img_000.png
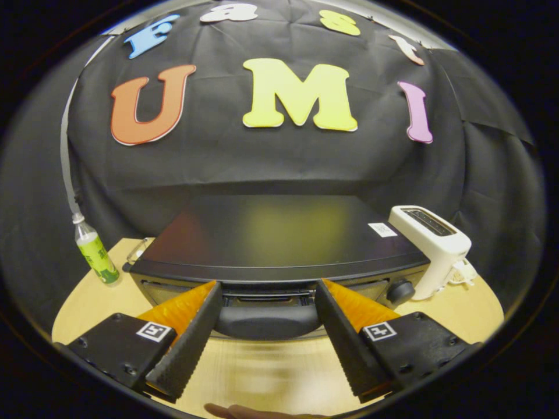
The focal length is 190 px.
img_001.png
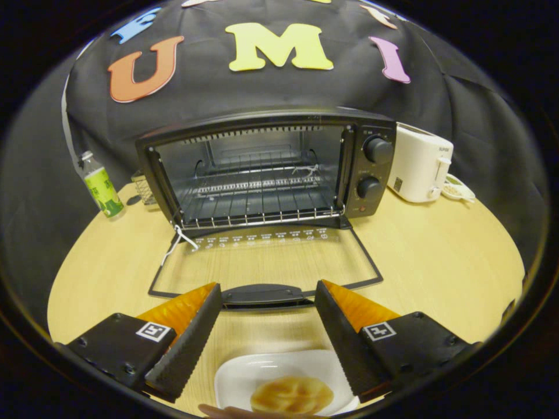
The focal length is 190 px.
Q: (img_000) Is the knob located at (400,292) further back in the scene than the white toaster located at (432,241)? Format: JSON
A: {"answer": false}
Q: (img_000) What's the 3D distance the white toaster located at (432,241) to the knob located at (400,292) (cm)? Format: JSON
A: {"answer_cm": 15.7}
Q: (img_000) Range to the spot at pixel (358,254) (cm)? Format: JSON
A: {"answer_cm": 17.3}
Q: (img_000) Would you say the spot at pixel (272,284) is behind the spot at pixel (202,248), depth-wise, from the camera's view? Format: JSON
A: {"answer": false}
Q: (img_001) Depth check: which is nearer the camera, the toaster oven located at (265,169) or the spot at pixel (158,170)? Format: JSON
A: {"answer": "spot at pixel (158,170)"}
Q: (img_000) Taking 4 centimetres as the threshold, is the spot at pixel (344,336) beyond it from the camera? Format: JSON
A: {"answer": true}
